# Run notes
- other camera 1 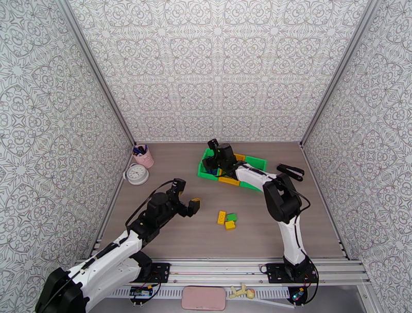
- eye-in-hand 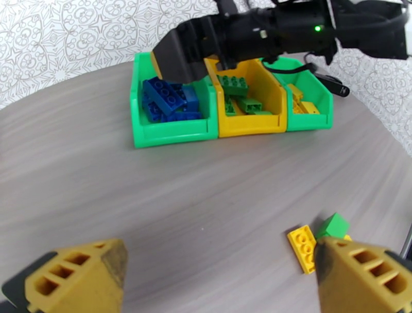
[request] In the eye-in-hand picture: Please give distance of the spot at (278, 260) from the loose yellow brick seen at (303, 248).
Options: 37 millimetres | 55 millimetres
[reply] 37 millimetres
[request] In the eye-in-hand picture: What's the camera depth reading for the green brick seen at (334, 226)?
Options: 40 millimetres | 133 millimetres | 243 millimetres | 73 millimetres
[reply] 243 millimetres
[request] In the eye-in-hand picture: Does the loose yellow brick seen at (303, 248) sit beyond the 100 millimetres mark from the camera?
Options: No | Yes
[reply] Yes
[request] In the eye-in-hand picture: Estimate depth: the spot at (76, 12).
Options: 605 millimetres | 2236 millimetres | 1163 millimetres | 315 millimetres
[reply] 315 millimetres
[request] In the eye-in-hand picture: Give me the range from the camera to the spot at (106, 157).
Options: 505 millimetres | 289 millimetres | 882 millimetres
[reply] 289 millimetres
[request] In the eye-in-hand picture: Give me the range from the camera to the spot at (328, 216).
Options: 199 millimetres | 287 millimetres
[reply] 287 millimetres
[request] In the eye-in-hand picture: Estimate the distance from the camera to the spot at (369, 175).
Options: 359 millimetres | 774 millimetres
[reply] 359 millimetres
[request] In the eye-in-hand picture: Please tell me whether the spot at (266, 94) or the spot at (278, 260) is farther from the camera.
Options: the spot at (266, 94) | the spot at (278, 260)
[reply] the spot at (266, 94)
